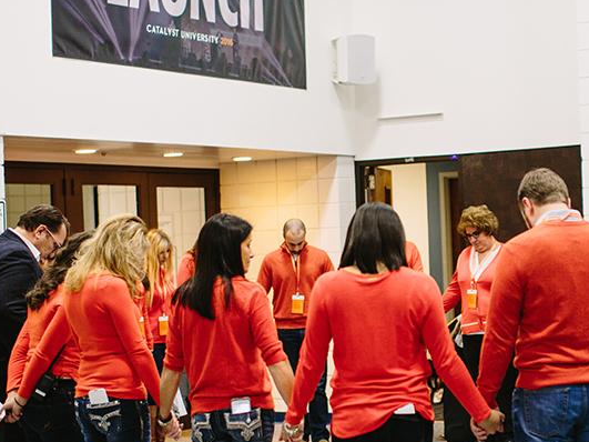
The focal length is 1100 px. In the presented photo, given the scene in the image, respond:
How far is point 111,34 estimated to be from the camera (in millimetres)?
7487

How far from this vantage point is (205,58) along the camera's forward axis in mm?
8122

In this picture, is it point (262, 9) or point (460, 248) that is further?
point (460, 248)

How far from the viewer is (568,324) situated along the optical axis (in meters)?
3.72

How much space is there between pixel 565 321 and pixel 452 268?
790cm

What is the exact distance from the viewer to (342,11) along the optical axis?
9360 mm

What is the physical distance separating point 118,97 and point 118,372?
3.47 m

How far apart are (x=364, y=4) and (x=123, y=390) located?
5.75m

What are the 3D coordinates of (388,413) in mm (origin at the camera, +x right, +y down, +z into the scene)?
(322, 660, 3749)

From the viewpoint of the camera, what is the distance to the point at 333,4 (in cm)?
926

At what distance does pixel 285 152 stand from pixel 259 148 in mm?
392

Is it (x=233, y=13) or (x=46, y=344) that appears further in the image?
(x=233, y=13)

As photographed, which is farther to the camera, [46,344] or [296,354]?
[296,354]

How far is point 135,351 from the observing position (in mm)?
4370

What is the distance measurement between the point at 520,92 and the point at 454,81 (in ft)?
1.96

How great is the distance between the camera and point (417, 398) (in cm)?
381

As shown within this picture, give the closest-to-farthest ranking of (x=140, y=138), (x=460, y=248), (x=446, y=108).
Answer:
(x=140, y=138), (x=446, y=108), (x=460, y=248)

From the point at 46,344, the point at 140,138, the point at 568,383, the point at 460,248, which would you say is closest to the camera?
the point at 568,383

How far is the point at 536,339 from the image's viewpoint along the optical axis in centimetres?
375

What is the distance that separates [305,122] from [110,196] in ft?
5.42

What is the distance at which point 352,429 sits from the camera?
12.4 feet

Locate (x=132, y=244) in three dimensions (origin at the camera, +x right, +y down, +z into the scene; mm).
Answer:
(-646, 97, 4482)

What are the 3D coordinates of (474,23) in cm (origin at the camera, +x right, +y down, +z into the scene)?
(145, -159, 890)
